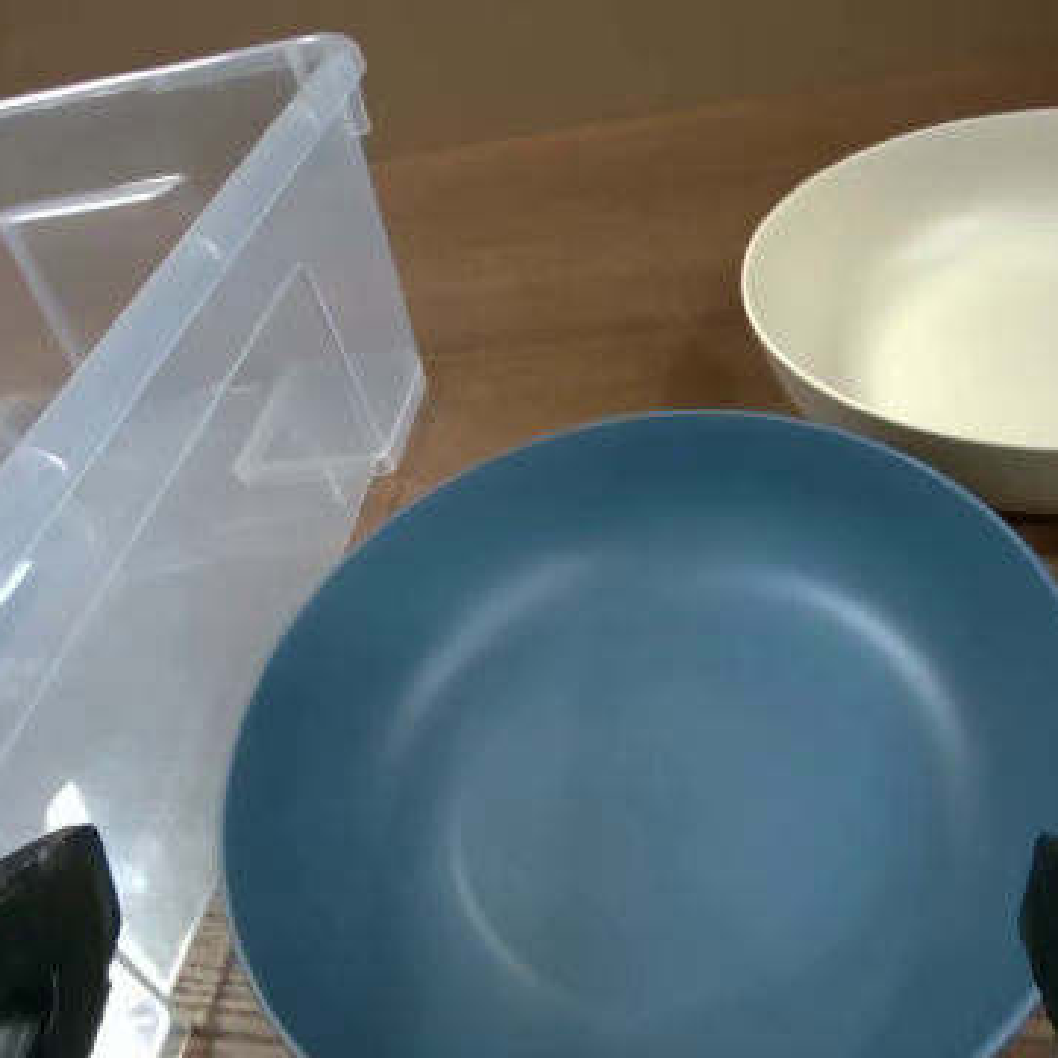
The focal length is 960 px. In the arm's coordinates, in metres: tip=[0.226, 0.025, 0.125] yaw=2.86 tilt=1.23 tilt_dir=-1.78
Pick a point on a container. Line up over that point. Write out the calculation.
Container: pixel (168, 427)
Going straight down, the gripper lands: below the image
Gap right in the image: about -0.116 m
Gap up in the image: about 0.140 m
Image right, in the arm's axes = (cos(yaw), sin(yaw)) = (cos(2.86), sin(2.86)) = (-0.961, 0.278)
Image up, in the arm's axes = (-sin(yaw), cos(yaw)) = (-0.278, -0.961)
Move = gap right * image right + gap up * image up = -0.116 * (-0.961, 0.278) + 0.140 * (-0.278, -0.961) = (0.073, -0.167) m
New position = tip + move = (0.226, 0.025) + (0.073, -0.167) = (0.299, -0.142) m
Length of the move = sqrt(0.073^2 + (-0.167)^2) = 0.182 m
Lined up before the move (within 0.02 m)? 0.182 >= 0.02, so no
